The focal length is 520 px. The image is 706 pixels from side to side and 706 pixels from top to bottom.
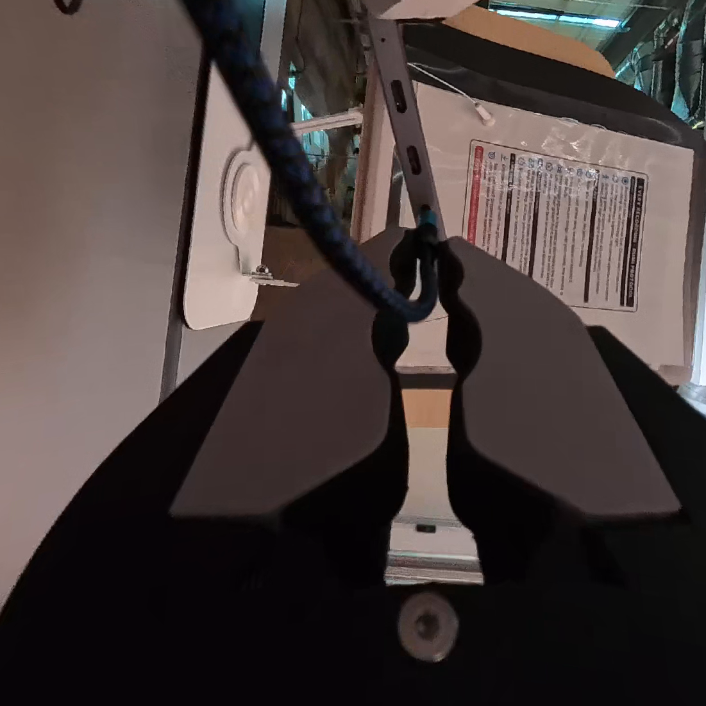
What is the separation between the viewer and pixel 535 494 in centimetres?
6.8

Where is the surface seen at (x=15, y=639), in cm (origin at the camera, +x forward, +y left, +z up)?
(6.5, 3.3, -2.8)

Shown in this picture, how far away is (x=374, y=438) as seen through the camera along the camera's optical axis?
7.7 cm

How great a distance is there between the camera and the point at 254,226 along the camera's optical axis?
0.512m

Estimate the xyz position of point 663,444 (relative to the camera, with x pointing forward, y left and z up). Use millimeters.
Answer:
(70, -44, -13)

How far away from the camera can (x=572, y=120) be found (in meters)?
0.396

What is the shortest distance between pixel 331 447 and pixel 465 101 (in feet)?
1.238

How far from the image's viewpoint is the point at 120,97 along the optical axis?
0.287 m

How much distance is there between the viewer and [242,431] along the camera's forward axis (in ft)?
0.267

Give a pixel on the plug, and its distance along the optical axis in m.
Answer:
(428, 218), 0.136 m

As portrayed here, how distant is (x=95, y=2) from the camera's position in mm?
253

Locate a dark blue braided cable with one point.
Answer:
(246, 63)

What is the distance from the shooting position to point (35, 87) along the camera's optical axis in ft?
0.762

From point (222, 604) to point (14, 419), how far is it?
0.803ft
